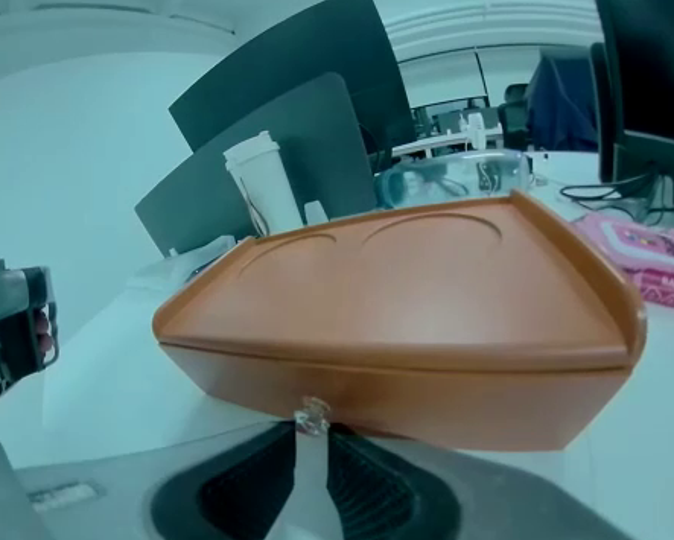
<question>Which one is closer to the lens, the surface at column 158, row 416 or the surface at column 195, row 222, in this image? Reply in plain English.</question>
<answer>The surface at column 158, row 416 is nearer the lens.</answer>
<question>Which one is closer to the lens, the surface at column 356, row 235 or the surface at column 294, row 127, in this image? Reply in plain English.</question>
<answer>The surface at column 356, row 235 is nearer the lens.</answer>
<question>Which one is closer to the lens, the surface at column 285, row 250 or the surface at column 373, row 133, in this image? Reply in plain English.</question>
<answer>The surface at column 285, row 250 is nearer the lens.</answer>
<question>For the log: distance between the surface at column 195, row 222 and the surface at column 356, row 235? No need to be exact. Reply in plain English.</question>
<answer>roughly 663 mm</answer>
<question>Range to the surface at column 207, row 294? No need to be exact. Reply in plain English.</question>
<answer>I'd estimate 163 mm.</answer>
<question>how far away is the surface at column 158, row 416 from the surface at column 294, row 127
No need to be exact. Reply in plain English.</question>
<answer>Looks like 504 mm.</answer>
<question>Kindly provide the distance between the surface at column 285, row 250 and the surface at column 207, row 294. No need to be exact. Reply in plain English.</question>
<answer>Somewhere around 72 mm.</answer>
